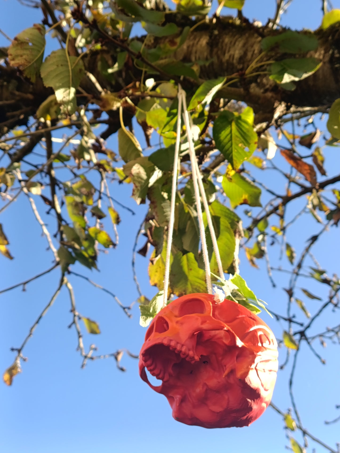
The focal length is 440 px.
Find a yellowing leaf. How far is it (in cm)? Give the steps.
Pixel: (28, 50)
Endpoints: (23, 73), (34, 23)
Size in pixels = √((34 - 23)² + (73 - 23)²) = 51 px
True size ≈ 6.0 cm
Distance from the camera = focal length × true size / size in pixels = 440 × 6.0 / 51 = 51.8 cm
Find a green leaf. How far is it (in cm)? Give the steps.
Pixel: (221, 236)
Endpoints: (218, 201), (225, 271)
Size in pixels = √((225 - 218)² + (271 - 201)²) = 70 px
True size ≈ 7.9 cm
Distance from the camera = focal length × true size / size in pixels = 440 × 7.9 / 70 = 49.7 cm
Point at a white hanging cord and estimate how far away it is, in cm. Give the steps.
Pixel: (172, 202)
Endpoints: (165, 305), (179, 84)
Size in pixels = √((179 - 165)² + (305 - 84)²) = 221 px
True size ≈ 17.9 cm
Distance from the camera = focal length × true size / size in pixels = 440 × 17.9 / 221 = 35.6 cm
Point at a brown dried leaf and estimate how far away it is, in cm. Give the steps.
Pixel: (300, 166)
Endpoints: (281, 149), (316, 180)
Size in pixels = √((316 - 281)² + (180 - 149)²) = 47 px
True size ≈ 6.4 cm
Distance from the camera = focal length × true size / size in pixels = 440 × 6.4 / 47 = 59.9 cm
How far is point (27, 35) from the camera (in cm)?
51.3
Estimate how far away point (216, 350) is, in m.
0.332
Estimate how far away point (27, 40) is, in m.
0.515
